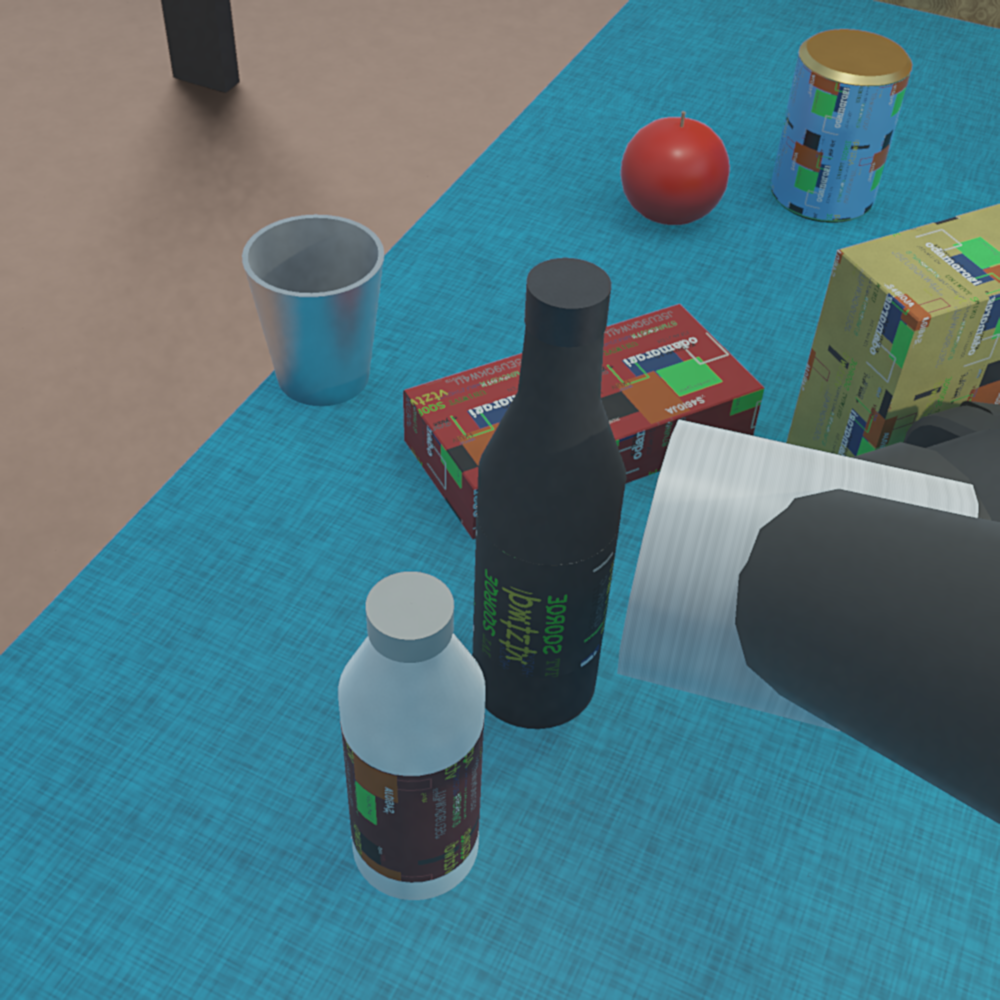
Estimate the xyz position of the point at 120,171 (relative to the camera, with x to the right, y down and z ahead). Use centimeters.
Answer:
(-76.5, -66.2, 258.1)

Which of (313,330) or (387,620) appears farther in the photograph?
(313,330)

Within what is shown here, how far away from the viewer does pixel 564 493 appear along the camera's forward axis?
1.607ft

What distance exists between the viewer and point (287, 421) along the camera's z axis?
73.6cm

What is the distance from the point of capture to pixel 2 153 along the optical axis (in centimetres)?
261.3

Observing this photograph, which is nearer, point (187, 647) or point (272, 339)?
point (187, 647)

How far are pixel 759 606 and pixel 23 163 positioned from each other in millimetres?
2508

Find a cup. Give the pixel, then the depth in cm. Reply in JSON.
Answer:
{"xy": [317, 325], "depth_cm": 69.3}

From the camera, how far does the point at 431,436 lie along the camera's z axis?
0.681 metres

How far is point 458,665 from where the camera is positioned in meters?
0.455

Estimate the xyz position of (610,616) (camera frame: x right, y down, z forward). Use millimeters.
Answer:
(55, 58, 643)

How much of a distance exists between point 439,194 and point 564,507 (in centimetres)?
216.4

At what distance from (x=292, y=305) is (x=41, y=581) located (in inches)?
50.61

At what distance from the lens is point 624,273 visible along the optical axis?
0.848m

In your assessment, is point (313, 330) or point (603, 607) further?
point (313, 330)

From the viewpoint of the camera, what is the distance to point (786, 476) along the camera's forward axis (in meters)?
0.458

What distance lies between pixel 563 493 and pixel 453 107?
247.4cm

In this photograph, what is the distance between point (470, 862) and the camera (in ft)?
1.768

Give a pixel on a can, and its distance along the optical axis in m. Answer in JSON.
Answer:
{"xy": [839, 124], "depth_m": 0.842}
